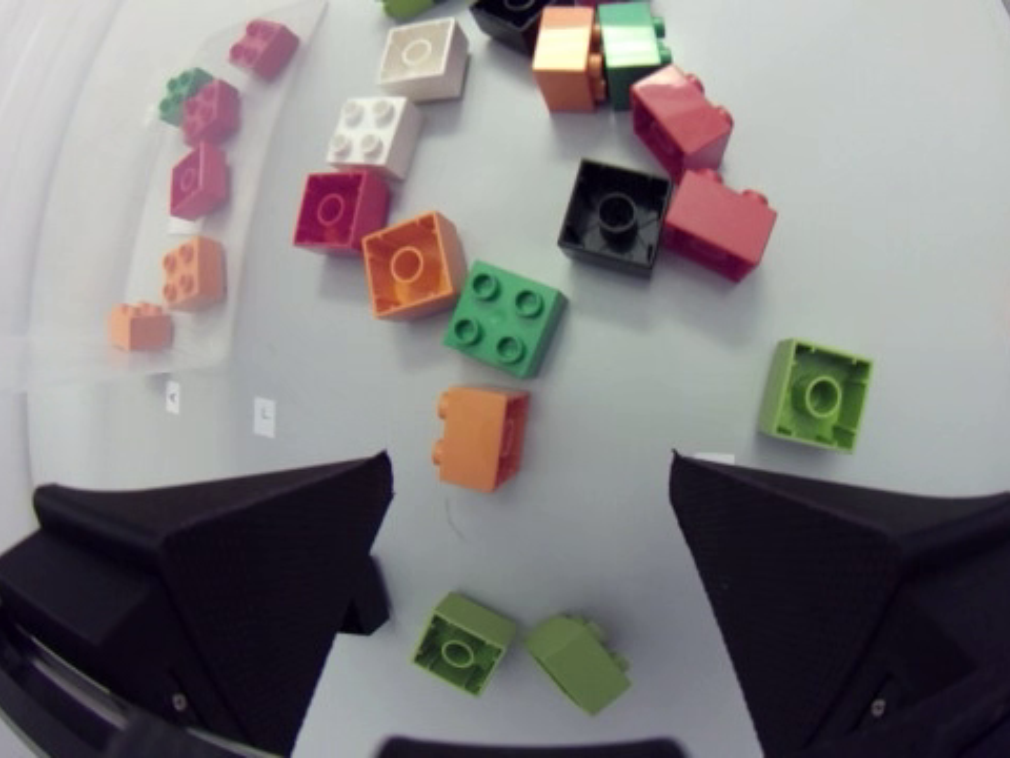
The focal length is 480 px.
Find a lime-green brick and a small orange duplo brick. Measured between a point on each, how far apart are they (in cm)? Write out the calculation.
Lime-green brick: pixel (817, 375), depth: about 13.1 cm
Small orange duplo brick: pixel (476, 451), depth: about 14.5 cm
Gap in the image plane: about 11.0 cm
Depth gap = 14.5 - 13.1 = 1.4 cm
Total distance = sqrt(gap in the image plane^2 + depth gap^2) = sqrt(11.0^2 + 1.4^2) = 11.1 cm
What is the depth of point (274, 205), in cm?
20.9
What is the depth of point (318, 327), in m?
0.197
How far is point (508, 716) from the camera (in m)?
0.169
